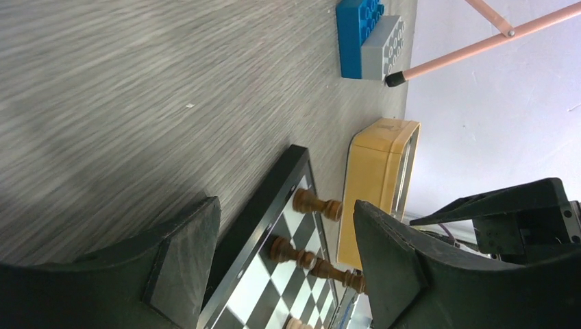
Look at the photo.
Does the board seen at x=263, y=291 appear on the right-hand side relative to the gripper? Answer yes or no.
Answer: No.
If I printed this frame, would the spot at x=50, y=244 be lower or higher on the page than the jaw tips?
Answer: Lower.
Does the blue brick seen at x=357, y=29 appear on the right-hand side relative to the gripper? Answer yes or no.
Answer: Yes.
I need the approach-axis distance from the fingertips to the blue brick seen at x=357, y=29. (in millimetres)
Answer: 156 millimetres.
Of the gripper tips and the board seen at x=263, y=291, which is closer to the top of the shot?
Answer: The gripper tips.
